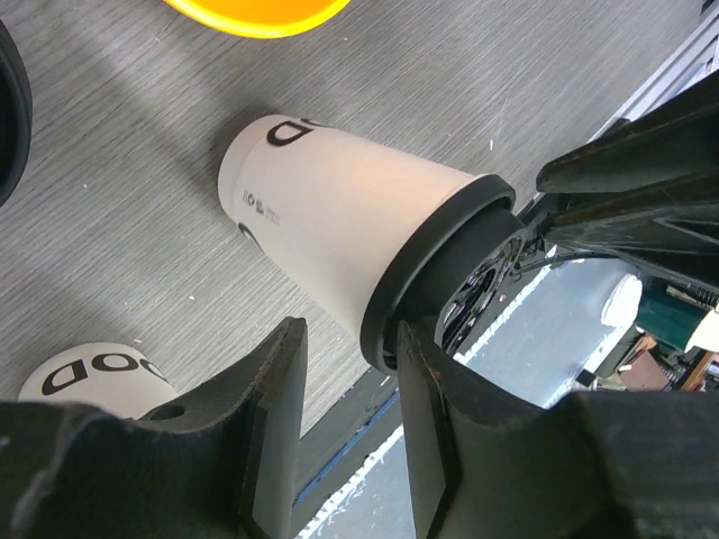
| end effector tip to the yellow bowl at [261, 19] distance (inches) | 4.2 |
